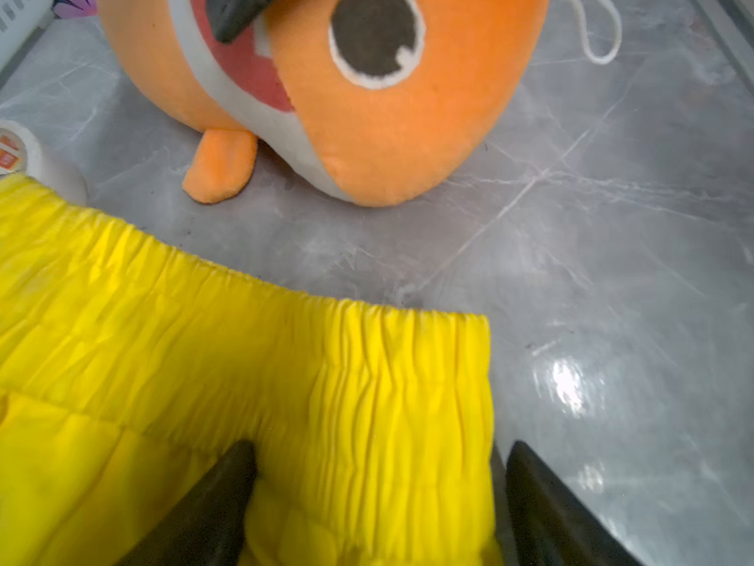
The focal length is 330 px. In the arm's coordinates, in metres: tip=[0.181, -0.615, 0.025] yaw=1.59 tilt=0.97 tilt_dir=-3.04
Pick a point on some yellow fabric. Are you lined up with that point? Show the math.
Yellow fabric: at (111, 357)
Going straight down, the gripper lands at: (379, 463)
Error right in the picture ≈ -0.076 m
Error up in the picture ≈ 0.025 m
Picture right, in the arm's axes = (cos(yaw), sin(yaw)) = (cos(1.59), sin(1.59)) = (-0.019, 1.000)
Picture up, in the arm's axes = (-sin(yaw), cos(yaw)) = (-1.000, -0.019)
Move = error right · picture right + error up · picture up = -0.076 · (-0.019, 1.000) + 0.025 · (-1.000, -0.019) = (-0.024, -0.076) m
Target = tip + move = (0.181, -0.615) + (-0.024, -0.076) = (0.157, -0.691) m
Length of the move = √((-0.024)² + (-0.076)²) = 0.080 m
Lined up (within 0.02 m)? 0.080 ≥ 0.02, so no
